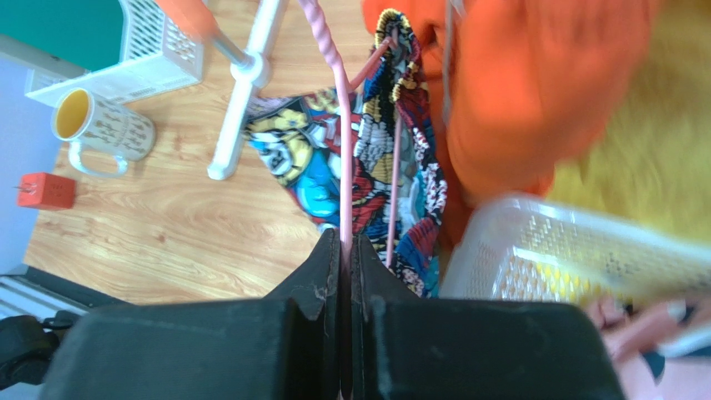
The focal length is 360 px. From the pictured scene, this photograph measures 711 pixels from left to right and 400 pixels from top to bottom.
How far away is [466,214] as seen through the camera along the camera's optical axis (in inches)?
14.20

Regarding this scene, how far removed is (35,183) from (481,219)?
764 millimetres

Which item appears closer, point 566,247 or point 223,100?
point 566,247

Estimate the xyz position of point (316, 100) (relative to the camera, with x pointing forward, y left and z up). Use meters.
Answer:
(0.540, 0.052, 0.148)

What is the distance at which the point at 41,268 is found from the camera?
0.69 metres

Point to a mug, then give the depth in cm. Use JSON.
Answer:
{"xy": [100, 129], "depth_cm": 55.3}

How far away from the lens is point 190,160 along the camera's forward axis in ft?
1.99

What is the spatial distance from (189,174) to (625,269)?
0.61 metres

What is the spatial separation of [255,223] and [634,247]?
45.1 cm

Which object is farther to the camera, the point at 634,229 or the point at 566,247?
the point at 566,247

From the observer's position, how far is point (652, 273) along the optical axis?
333 mm

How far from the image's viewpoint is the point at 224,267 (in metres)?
0.54

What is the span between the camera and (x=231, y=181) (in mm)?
569

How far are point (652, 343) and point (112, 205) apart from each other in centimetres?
78.0

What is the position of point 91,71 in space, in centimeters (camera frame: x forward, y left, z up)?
(60.4, 44.3, 21.7)

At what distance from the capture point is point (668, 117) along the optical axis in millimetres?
228

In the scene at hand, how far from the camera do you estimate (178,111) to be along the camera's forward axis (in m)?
0.64

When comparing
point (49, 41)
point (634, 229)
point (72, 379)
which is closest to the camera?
point (72, 379)

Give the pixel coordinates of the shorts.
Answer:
(400, 141)
